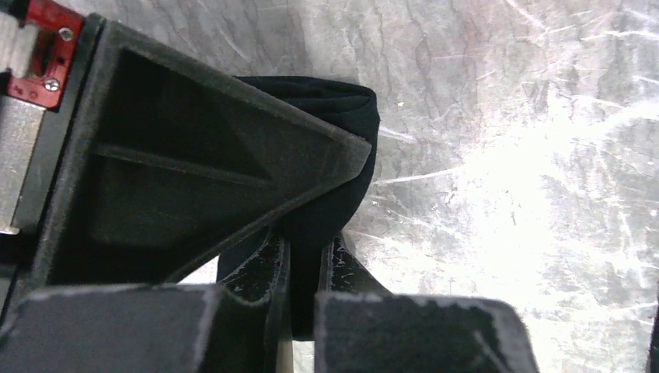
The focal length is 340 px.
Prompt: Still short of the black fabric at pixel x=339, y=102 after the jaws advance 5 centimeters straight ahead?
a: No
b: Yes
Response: a

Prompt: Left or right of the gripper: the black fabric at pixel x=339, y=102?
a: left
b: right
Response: b

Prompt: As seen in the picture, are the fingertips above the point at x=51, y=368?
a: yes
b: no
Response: a

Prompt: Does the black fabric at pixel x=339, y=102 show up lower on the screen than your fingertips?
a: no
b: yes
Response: a

